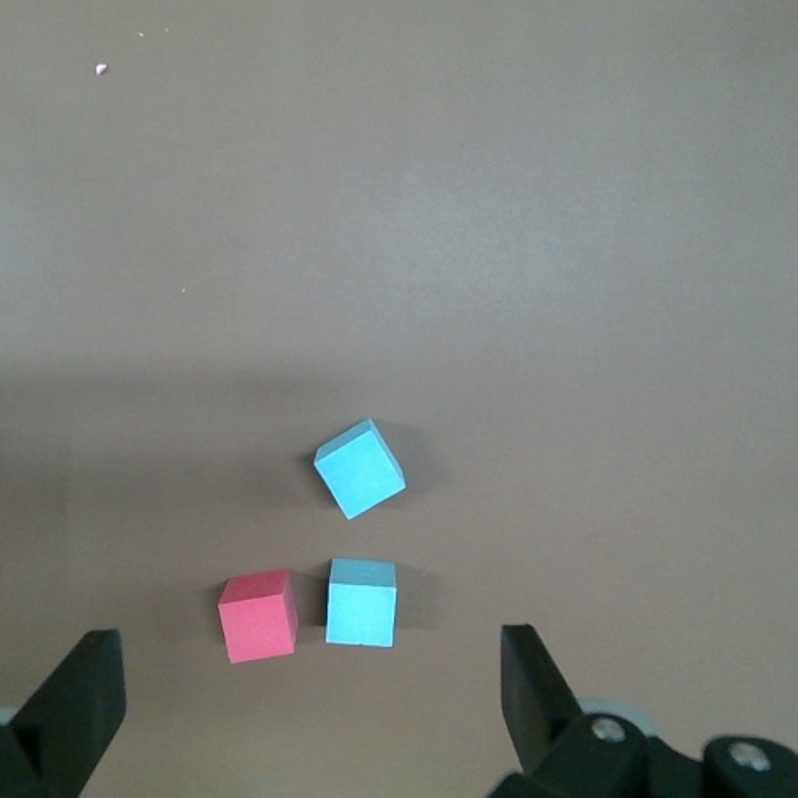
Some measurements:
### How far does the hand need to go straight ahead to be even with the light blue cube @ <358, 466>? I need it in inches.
Roughly 15.5 in.

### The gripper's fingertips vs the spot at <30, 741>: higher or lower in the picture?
Higher.

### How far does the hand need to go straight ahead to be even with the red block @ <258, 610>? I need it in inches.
Roughly 15.8 in.

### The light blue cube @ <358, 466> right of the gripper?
Yes.

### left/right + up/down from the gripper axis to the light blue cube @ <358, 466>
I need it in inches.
0.6 in right / 1.7 in down.

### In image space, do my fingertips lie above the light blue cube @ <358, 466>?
No.

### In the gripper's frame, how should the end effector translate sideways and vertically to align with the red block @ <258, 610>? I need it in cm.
7.4 cm left / 17.8 cm down.

